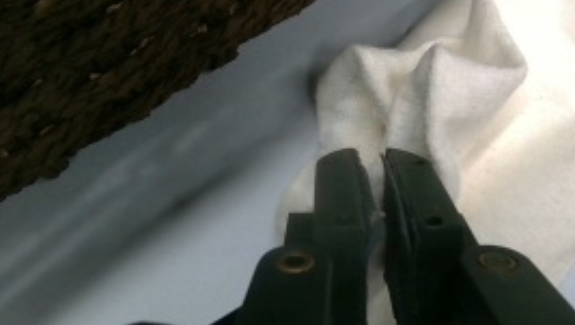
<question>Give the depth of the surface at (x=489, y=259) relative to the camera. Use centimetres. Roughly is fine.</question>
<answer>Depth: 7 cm.</answer>
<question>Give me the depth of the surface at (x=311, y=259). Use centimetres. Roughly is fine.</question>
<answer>Close to 7 cm.</answer>
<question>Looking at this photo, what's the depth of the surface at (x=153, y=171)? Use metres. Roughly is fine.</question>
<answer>0.13 m, roughly.</answer>
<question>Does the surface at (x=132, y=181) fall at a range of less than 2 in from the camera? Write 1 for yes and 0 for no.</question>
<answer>0</answer>
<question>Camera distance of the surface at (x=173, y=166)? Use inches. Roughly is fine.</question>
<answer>5 in or so.</answer>
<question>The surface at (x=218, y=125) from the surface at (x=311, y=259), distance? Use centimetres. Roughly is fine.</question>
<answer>Around 7 cm, point to point.</answer>
